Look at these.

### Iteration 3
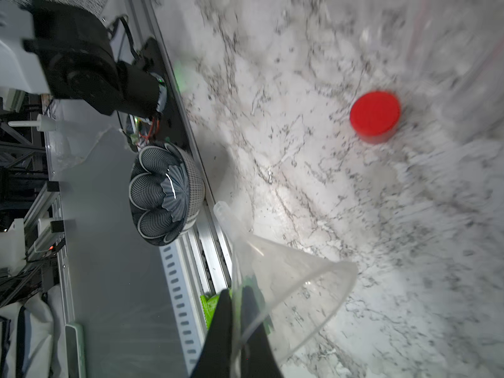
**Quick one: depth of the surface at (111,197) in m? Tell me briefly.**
0.396 meters.

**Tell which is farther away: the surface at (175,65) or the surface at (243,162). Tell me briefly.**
That would be the surface at (175,65).

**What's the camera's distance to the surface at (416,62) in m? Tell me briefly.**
0.169 meters from the camera.


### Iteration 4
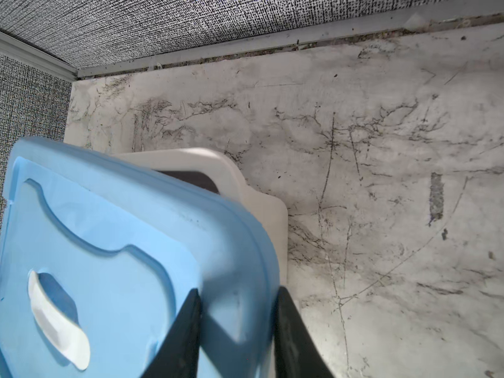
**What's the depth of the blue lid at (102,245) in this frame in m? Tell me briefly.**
0.128 meters or so.

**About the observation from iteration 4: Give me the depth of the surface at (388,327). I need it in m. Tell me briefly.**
Estimated at 0.225 meters.

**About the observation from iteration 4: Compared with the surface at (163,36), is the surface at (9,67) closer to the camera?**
no

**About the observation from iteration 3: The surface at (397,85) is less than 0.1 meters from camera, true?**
no

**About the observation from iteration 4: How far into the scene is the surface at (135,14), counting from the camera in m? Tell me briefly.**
It's about 0.330 meters away.

